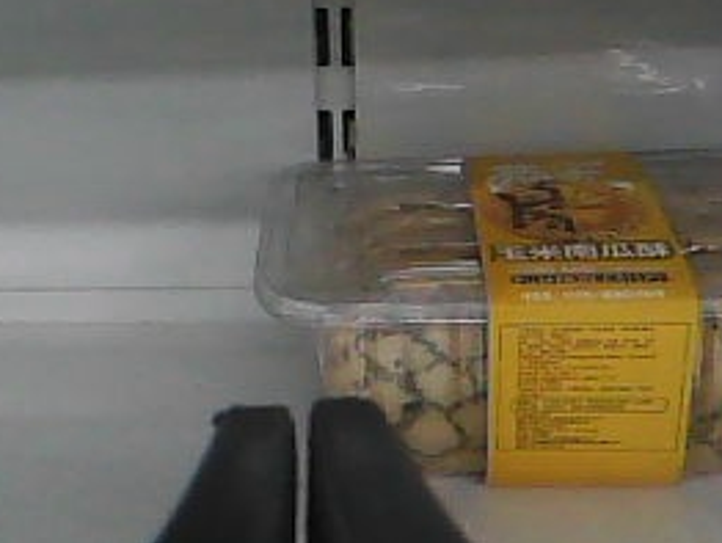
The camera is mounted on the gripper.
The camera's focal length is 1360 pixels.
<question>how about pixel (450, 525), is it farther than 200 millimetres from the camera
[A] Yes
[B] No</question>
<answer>B</answer>
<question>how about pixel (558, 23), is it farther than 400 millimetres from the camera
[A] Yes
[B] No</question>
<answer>A</answer>
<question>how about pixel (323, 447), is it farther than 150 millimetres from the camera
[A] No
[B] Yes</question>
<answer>A</answer>
